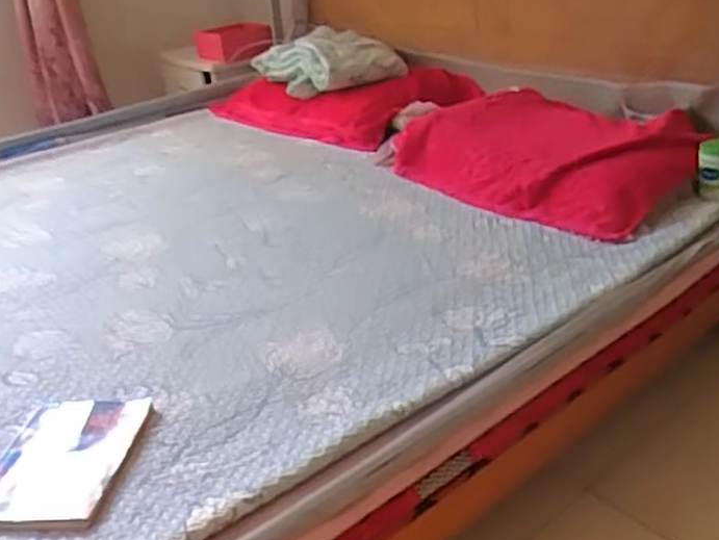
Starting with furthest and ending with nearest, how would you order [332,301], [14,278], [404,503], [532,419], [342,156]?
[342,156]
[14,278]
[332,301]
[532,419]
[404,503]

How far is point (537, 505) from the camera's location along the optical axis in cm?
114.6

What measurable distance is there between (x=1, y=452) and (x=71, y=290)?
0.43 metres

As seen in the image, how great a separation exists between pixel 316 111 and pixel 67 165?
2.239ft

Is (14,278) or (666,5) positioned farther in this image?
(666,5)

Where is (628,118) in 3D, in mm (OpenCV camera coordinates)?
(592, -334, 1633)

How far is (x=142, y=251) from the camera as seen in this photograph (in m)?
1.46

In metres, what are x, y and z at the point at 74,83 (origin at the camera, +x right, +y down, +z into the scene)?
(-0.948, -0.619, 2.429)

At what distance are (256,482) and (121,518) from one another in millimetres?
160

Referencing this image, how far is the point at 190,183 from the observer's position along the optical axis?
68.99 inches

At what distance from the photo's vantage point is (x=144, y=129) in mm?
2092

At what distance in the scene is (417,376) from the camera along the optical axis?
102.8 centimetres

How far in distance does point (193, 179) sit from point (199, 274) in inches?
18.90

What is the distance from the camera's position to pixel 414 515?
91.5cm

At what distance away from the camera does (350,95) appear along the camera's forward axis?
1.96 m

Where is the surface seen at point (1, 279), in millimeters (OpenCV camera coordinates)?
(-682, 18, 1400)

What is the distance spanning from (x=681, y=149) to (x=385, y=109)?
0.71 m

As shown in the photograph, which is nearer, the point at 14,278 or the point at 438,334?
the point at 438,334

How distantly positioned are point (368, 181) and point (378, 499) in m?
0.95

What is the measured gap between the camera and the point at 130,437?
95.5 cm

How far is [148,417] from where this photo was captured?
101.2 centimetres

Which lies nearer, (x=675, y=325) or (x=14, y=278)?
(x=675, y=325)

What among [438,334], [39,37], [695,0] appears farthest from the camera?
[39,37]
